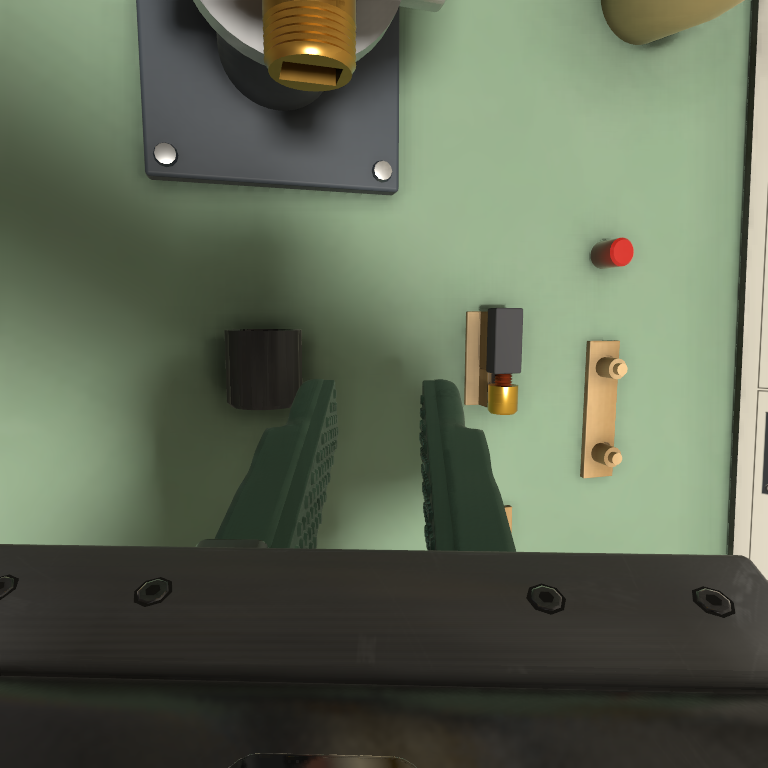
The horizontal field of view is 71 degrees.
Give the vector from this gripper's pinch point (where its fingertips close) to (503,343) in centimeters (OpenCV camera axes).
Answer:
(4.9, -2.3, 4.7)

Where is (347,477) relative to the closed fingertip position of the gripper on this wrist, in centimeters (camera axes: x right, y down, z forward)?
(-1.4, 3.1, 5.7)

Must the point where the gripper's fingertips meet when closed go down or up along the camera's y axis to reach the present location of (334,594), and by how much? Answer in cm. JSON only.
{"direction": "down", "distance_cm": 2.0}

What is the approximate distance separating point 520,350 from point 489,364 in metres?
0.01

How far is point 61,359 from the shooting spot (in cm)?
18.7

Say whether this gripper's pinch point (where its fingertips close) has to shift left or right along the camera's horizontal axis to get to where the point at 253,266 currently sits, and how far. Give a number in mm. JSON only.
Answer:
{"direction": "left", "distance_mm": 47}

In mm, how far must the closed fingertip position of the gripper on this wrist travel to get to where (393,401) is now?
59

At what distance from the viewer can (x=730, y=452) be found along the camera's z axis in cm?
27.5

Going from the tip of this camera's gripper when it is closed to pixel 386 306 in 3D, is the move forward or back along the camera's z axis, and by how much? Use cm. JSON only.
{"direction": "forward", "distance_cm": 5.3}

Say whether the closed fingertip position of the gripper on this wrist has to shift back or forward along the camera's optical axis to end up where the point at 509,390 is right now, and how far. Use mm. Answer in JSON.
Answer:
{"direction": "forward", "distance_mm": 48}

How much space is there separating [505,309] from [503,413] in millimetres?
41

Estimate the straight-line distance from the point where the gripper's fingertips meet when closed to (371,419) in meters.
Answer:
0.06

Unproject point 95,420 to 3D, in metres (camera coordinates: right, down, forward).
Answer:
(-0.104, 0.013, 0.192)

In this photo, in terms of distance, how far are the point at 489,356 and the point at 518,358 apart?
0.037 feet

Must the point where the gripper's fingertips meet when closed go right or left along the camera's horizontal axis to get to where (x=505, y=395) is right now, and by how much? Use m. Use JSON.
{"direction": "right", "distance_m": 0.050}

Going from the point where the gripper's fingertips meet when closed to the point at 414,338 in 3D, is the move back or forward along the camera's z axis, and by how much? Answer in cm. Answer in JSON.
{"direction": "forward", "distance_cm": 5.8}

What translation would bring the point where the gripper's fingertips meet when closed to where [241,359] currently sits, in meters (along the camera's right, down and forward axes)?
(-0.047, -0.016, 0.017)

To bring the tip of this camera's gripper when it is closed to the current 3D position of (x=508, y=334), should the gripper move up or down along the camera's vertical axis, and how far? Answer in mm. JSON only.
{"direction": "up", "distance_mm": 27}

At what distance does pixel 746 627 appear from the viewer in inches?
2.50

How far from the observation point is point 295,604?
67 millimetres
